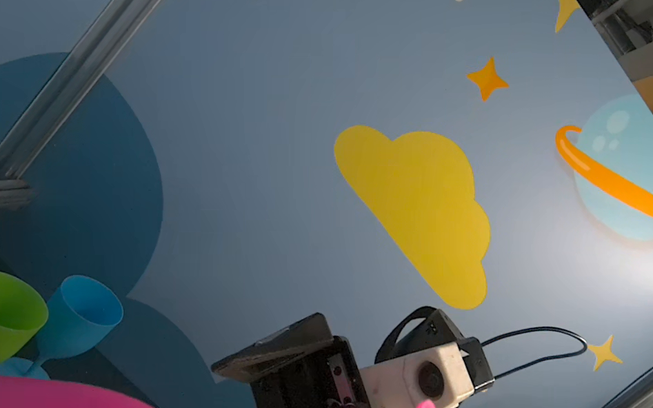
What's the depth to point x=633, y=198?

28.6 inches

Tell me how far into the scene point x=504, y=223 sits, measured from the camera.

30.0 inches

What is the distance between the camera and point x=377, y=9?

30.1 inches

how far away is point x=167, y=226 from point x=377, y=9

18.8 inches

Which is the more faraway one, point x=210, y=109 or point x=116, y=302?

Point x=210, y=109

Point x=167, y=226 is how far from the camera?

33.5 inches

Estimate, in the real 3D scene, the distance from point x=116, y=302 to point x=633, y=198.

32.2 inches

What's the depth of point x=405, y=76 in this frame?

30.2 inches

